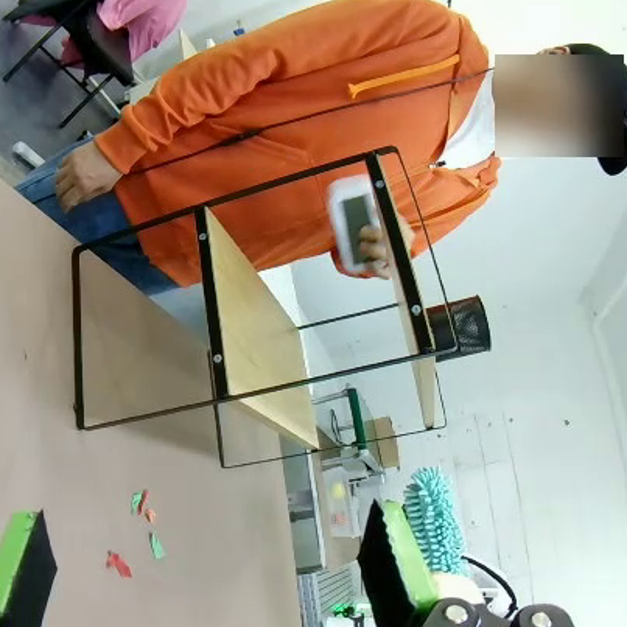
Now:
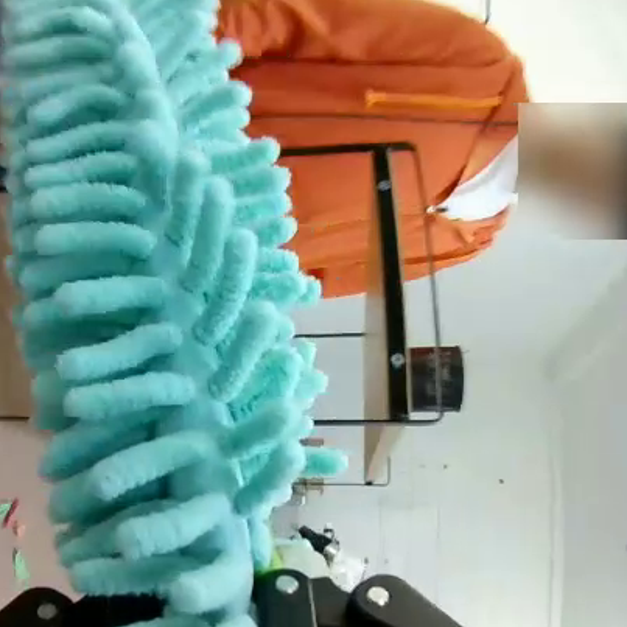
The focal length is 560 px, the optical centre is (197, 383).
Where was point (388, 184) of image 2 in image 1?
[382, 182]
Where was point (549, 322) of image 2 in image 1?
[579, 258]
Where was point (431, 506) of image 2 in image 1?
[504, 460]
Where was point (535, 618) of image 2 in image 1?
[624, 549]
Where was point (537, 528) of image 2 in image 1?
[609, 460]
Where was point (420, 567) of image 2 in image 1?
[505, 521]
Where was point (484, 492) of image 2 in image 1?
[552, 436]
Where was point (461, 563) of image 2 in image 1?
[543, 510]
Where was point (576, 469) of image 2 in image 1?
out of view
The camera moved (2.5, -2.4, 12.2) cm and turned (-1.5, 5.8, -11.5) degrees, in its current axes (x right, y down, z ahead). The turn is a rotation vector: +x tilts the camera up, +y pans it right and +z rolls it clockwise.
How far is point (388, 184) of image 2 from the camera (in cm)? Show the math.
Match in image 1: (382, 182)
Lens distortion: too large to triangulate
Depth: about 34.7 cm
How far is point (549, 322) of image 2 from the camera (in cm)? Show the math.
Match in image 1: (579, 258)
Lens distortion: too large to triangulate
Depth: about 327.4 cm
